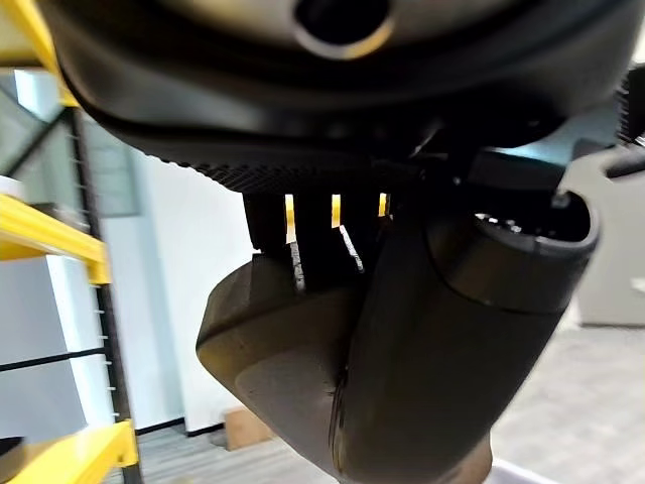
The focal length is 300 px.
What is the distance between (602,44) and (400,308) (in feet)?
0.19

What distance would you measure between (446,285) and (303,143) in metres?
0.04

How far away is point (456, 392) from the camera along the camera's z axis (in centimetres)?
7.1

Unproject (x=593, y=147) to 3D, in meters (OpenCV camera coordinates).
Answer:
(0.051, -0.021, 0.060)

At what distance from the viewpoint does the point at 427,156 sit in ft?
0.20

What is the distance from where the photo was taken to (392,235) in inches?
2.84

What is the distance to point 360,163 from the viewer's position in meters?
0.07

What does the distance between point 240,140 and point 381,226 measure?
51 millimetres

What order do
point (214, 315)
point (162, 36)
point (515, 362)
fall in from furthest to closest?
point (214, 315) > point (515, 362) > point (162, 36)

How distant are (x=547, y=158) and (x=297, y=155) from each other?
1.89 inches

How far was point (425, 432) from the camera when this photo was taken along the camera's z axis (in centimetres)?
7.9

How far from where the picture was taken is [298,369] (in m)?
0.10

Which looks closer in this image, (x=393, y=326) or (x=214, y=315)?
(x=393, y=326)

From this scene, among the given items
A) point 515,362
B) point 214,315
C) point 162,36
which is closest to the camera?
point 162,36

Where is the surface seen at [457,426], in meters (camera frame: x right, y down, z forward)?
(0.030, 0.043, 0.077)

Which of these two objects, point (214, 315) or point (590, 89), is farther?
point (214, 315)

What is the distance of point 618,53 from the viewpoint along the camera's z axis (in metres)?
0.05

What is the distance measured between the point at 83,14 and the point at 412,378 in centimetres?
9.2

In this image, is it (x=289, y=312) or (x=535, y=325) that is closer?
(x=535, y=325)

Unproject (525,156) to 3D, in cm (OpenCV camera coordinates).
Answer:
(3.4, -1.8, 5.5)

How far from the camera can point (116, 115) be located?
0.06m

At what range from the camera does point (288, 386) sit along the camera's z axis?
105mm
